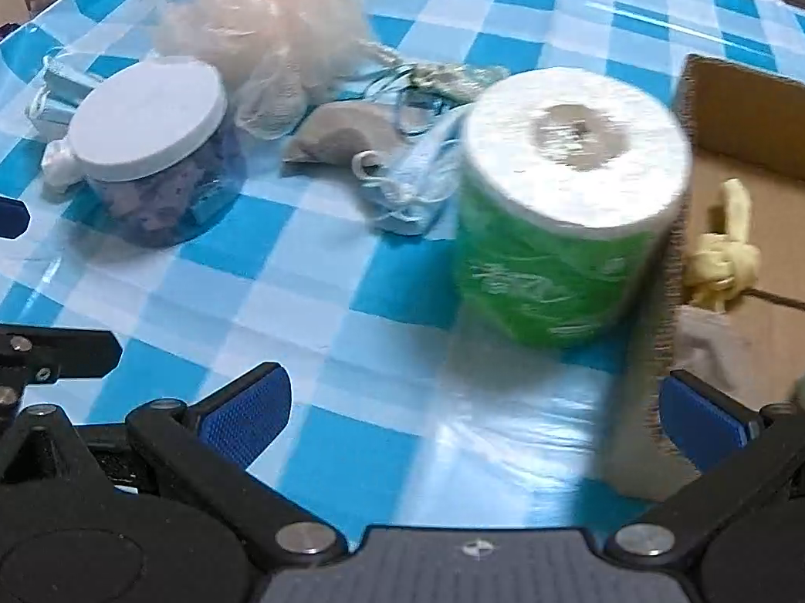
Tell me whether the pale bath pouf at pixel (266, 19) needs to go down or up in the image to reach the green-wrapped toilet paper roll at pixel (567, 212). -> down
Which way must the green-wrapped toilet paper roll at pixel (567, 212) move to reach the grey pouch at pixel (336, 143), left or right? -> left
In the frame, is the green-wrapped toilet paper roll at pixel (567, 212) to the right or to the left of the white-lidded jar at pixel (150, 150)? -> right
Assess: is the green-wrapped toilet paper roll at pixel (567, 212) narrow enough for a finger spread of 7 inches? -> yes
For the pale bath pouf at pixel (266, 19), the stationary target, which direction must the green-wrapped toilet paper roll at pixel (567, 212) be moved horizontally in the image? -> left
